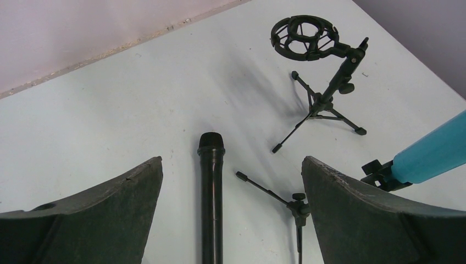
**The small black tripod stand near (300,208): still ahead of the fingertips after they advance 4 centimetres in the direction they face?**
Yes

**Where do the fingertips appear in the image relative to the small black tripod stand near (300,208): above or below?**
In the image, the fingertips are above the small black tripod stand near (300,208).

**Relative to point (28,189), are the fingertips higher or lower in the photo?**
In the photo, the fingertips appear higher than point (28,189).

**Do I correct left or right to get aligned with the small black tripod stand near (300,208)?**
That's right.

